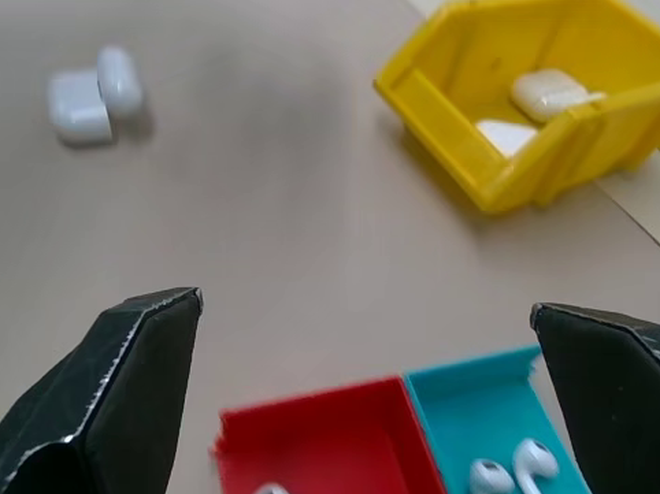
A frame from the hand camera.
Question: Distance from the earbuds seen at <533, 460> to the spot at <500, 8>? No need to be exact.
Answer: 26 centimetres

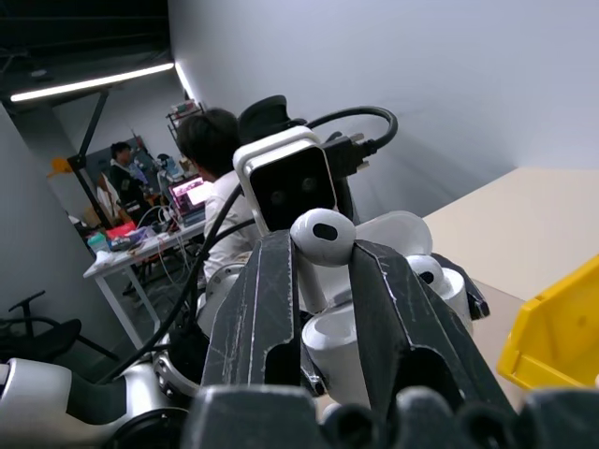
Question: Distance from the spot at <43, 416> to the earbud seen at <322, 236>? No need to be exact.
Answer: 25 centimetres

